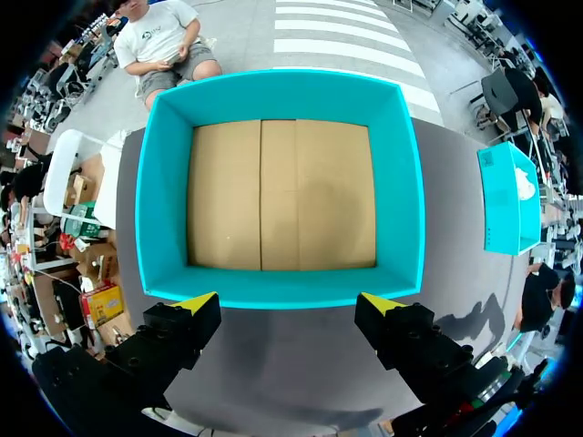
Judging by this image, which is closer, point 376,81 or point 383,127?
point 376,81

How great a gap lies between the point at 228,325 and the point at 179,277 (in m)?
0.152

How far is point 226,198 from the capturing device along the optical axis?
331 mm

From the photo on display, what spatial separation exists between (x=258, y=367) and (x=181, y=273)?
10.59 inches

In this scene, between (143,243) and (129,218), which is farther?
(129,218)

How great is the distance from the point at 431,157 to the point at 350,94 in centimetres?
26.2

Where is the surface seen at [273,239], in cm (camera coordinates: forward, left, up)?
(33.3, 2.8, -2.9)

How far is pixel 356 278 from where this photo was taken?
0.894 ft

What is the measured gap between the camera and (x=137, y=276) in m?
0.336

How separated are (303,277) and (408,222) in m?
0.178

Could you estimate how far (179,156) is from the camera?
29.4 cm

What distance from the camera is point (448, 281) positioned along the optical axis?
1.127 feet

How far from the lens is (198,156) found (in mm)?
329

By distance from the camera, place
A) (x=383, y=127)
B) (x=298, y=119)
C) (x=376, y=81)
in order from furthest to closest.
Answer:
(x=298, y=119)
(x=383, y=127)
(x=376, y=81)

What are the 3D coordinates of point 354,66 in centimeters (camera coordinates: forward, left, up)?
(108.8, -51.6, 123.9)

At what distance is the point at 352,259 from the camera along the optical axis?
0.334m

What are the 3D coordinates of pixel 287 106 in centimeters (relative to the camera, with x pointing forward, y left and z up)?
(28.8, 0.4, 19.9)

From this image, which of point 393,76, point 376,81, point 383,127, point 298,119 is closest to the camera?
point 376,81

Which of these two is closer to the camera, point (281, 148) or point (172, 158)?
point (172, 158)

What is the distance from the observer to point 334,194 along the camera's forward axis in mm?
333

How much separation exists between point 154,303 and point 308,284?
0.362 metres

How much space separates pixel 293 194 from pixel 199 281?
0.212 meters

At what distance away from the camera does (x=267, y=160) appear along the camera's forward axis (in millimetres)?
331
